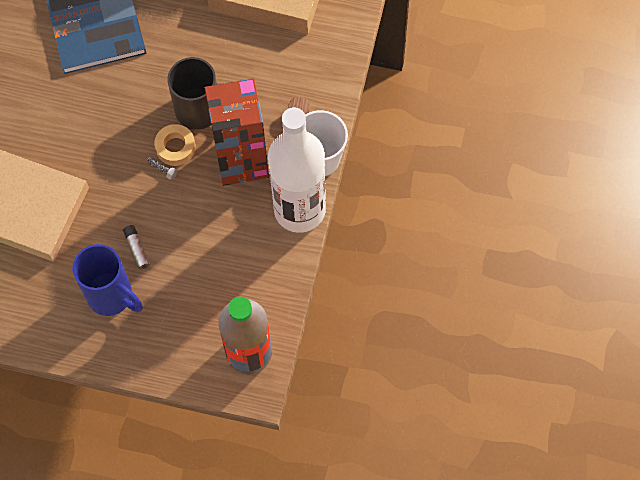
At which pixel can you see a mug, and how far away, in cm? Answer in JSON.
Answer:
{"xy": [191, 86], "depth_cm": 219.9}

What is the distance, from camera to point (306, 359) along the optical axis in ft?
8.86

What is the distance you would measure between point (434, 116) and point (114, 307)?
102.3 cm

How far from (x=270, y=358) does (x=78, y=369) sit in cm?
27.0

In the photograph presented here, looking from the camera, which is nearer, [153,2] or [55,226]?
[55,226]

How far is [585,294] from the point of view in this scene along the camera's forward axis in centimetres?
273.9

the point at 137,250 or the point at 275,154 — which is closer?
the point at 275,154

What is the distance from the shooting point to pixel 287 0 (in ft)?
7.27

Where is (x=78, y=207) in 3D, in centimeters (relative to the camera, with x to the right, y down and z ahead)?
(-35.3, -4.7, 213.8)

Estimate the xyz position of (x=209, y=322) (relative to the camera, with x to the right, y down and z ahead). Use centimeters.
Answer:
(-15.7, 11.7, 207.8)

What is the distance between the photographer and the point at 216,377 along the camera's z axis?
204.9 cm

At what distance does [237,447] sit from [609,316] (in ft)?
2.39

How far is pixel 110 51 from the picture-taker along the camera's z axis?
221.9 centimetres

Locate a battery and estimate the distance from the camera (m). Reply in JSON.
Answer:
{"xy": [136, 247], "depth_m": 2.101}

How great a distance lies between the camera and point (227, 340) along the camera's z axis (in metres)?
1.92

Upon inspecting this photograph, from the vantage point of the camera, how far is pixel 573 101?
9.459 feet

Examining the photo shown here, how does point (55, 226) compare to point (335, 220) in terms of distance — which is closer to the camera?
point (55, 226)

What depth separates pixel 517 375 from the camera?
8.805ft

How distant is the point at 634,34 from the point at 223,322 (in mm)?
1370
